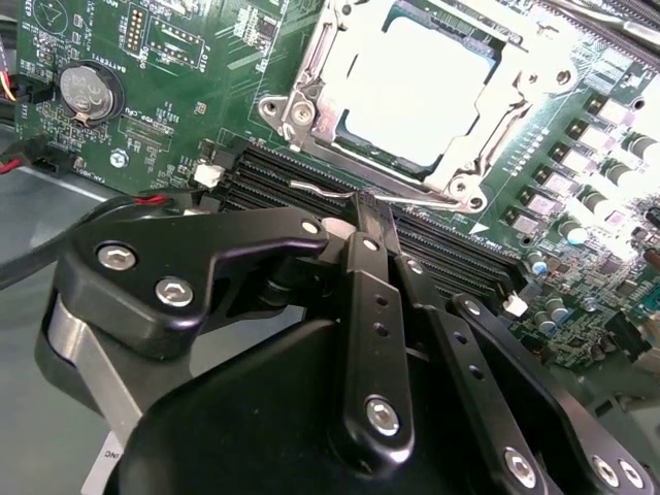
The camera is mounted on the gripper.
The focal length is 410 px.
Q: Estimate the camera's range to the coin battery at [85, 91]. In m, please. Round it.
A: 0.15
Q: Please estimate how far the coin battery at [85, 91] lies from the cpu cover at [308, 72]. In m, please. Round it.
A: 0.09
Q: Now find how far the spot at pixel [225, 96] is from the spot at pixel [438, 52]. In m, please. Round it.
A: 0.08
Q: the depth at the cpu cover at [308, 72]? In m, please. Round it.
A: 0.15
Q: Depth check: which is nearer the camera, the spot at pixel [468, 169] or the spot at pixel [454, 268]?
A: spot at pixel [468, 169]
Q: Could you check which is nearer to the camera, the spot at pixel [302, 271] or the spot at pixel [342, 157]?
A: spot at pixel [302, 271]
Q: Please tell me the depth of the spot at pixel [438, 52] as seen from the camera. In m, please. Round it.
A: 0.14
